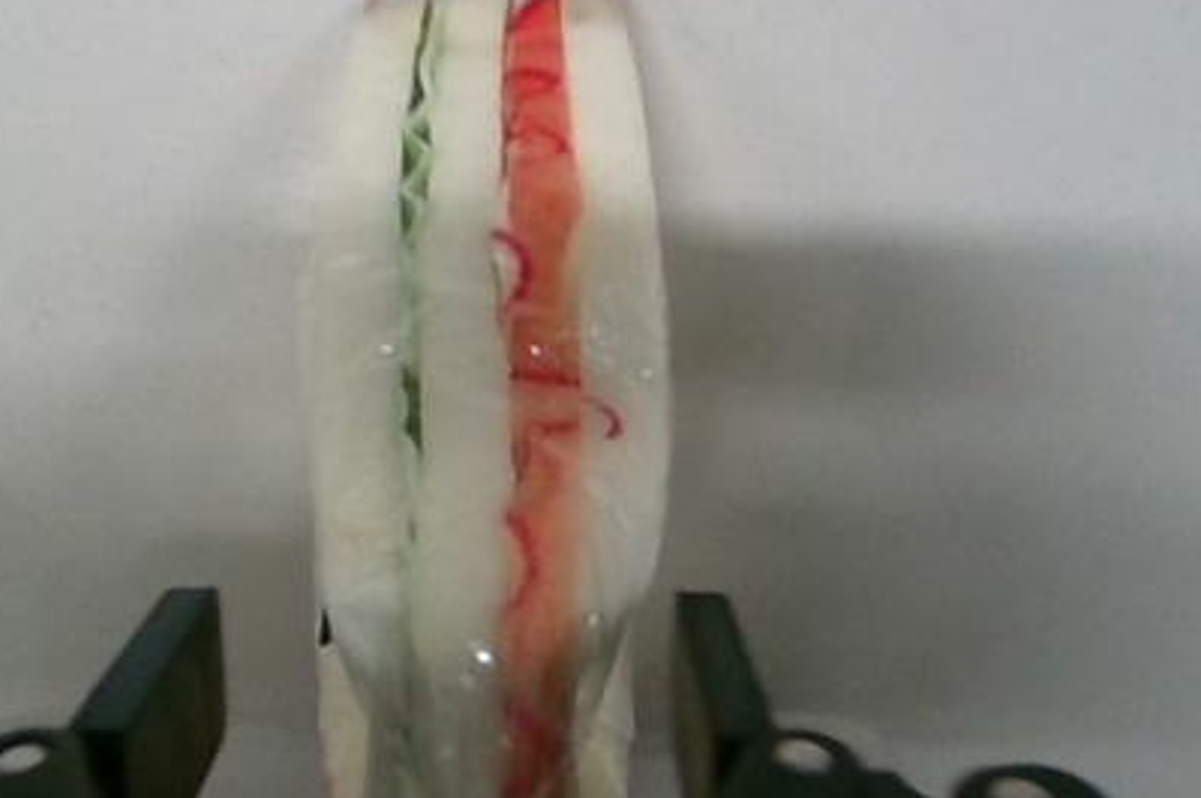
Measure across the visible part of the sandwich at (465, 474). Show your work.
Real size ≈ 4.6 cm
Endpoints: (315, 483), (668, 464)
Size in the image = √((668 − 315)² + (483 − 464)²) = 354 px
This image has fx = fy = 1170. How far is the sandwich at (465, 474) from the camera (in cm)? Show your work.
Depth = focal length × real size ÷ size in the image = 1170 × 4.6 ÷ 354 = 15.2 cm
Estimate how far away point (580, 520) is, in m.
0.144
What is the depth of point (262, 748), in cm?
24.0
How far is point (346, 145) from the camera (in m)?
0.181
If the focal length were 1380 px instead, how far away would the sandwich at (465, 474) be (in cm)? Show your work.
Depth = focal length × real size ÷ size in the image = 1380 × 4.6 ÷ 354 = 17.9 cm
